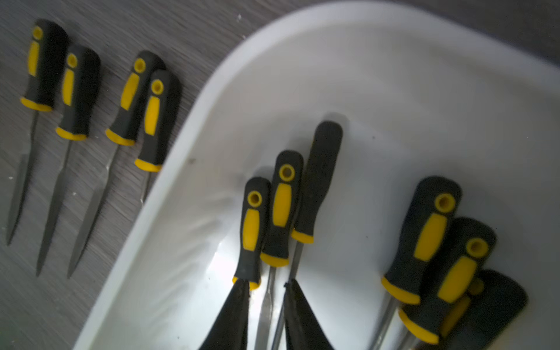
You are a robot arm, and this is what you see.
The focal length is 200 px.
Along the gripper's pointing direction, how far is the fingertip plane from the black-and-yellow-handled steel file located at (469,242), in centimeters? About 0.6 centimetres
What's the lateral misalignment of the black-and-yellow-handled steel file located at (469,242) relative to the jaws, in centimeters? Right 9.1 centimetres
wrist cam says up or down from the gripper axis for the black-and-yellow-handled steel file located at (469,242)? Up
